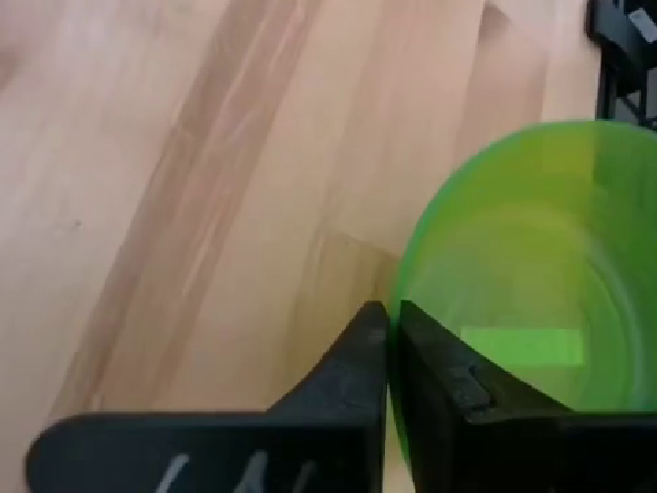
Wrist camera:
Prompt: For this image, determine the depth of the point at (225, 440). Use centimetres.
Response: 3.4 cm

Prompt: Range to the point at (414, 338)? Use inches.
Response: 3.2 in

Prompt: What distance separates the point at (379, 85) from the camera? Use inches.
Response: 6.2 in

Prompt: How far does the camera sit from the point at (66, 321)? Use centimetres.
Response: 10.0 cm

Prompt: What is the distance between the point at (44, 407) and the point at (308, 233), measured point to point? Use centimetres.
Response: 7.6 cm

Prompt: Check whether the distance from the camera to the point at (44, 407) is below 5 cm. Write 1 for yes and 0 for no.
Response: 0

